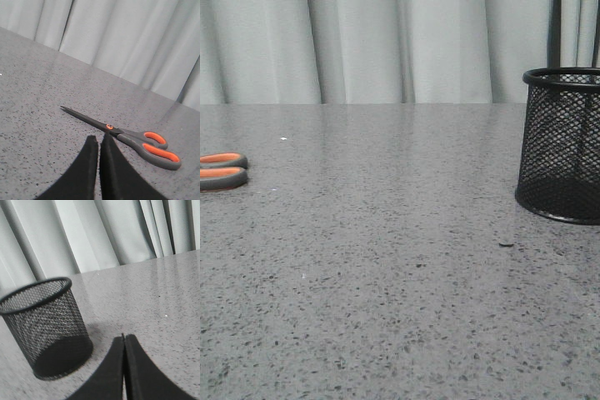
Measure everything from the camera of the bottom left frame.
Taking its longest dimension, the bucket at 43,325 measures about thirteen centimetres.
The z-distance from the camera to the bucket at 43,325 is twenty-two centimetres.
